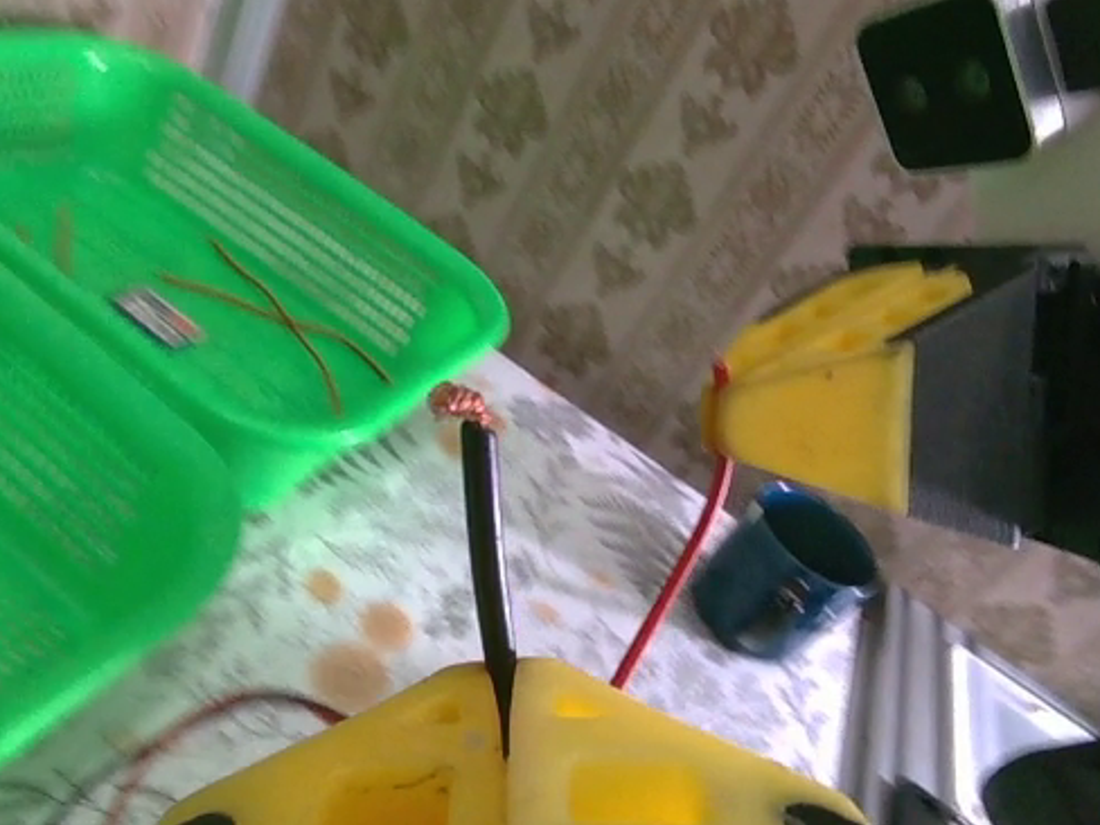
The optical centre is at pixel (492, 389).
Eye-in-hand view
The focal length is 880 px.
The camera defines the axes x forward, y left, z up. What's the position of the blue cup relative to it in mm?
[515, -176, -105]
